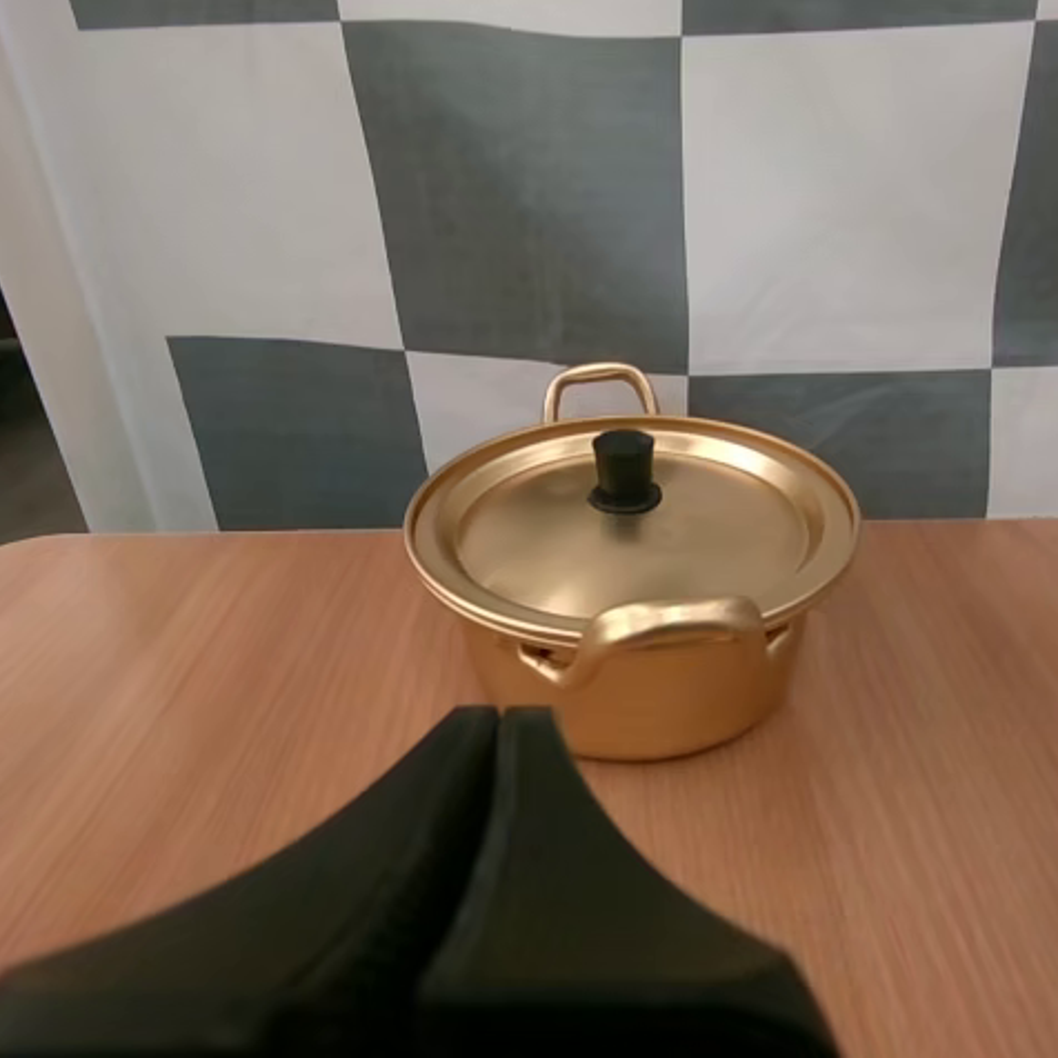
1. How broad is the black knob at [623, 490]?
roughly 0.8 in
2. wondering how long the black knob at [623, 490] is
roughly 1.2 in
